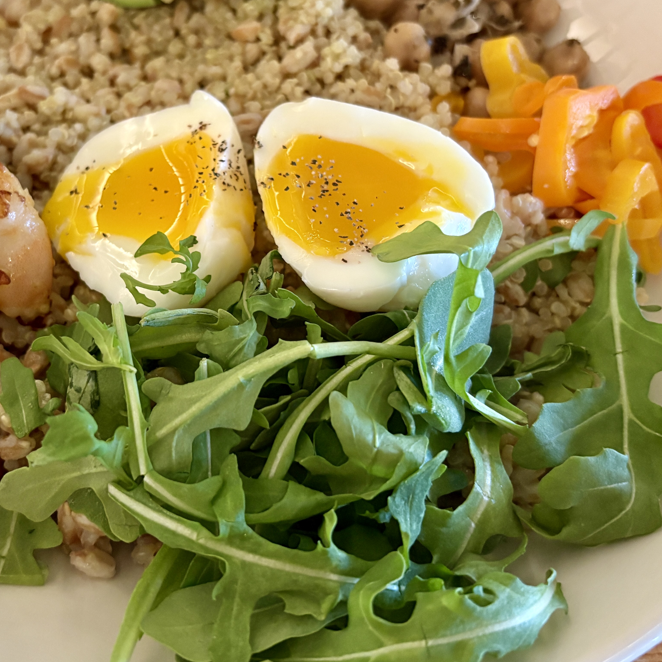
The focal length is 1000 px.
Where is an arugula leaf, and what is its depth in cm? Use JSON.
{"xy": [612, 417], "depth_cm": 19.2}
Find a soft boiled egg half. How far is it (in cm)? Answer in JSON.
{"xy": [363, 198], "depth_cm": 22.2}
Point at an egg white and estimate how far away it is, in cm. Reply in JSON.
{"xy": [360, 265], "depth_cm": 20.9}
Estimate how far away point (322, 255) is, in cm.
21.3
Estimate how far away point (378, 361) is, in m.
0.185
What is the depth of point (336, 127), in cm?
22.9
